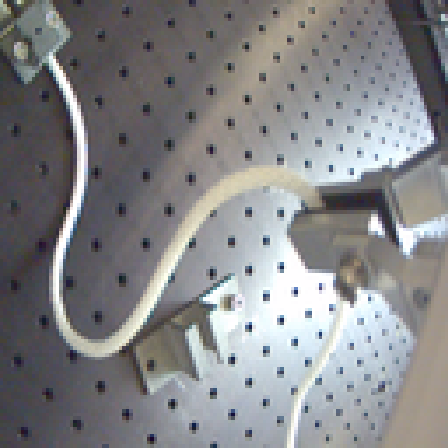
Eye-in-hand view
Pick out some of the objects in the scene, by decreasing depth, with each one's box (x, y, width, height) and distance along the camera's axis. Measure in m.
metal bracket: [133, 276, 109, 120]; 0.234 m
metal bracket: [0, 0, 70, 84]; 0.186 m

